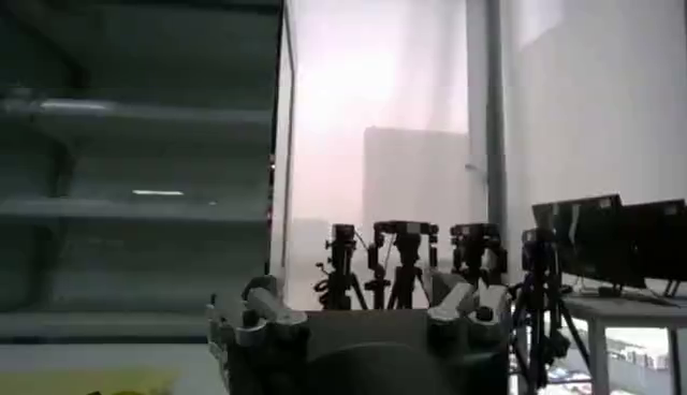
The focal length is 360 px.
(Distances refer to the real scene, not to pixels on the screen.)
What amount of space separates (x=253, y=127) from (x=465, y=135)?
1.16m

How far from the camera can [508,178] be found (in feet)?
6.22

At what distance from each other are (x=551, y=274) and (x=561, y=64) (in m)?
1.38

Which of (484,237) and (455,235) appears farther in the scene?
(455,235)

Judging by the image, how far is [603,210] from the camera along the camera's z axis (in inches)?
54.98

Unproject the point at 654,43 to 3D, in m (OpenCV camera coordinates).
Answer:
(1.804, -0.946, 2.075)

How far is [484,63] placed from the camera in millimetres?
1978

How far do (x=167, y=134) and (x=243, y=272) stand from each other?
62.6cm

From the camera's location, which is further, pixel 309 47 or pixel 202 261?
pixel 309 47

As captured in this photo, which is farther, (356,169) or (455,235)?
(356,169)

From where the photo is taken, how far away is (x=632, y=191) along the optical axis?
1962 millimetres

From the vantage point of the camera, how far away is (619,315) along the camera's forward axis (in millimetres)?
1230

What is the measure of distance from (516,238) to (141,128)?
1.81 m

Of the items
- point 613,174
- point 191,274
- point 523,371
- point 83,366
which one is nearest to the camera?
point 83,366

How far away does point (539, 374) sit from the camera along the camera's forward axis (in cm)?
127.3

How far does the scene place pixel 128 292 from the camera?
1.43 m

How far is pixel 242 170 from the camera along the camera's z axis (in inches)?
62.06

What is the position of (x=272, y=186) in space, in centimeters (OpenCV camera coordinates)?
(-22.8, -5.5, 107.2)

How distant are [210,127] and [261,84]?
47.1 cm

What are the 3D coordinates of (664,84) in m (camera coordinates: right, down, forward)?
(1.851, -0.701, 2.056)

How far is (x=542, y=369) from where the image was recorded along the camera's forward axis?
50.74 inches

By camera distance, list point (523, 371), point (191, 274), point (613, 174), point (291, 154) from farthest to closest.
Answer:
point (613, 174), point (291, 154), point (191, 274), point (523, 371)

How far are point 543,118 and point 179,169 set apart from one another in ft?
6.23
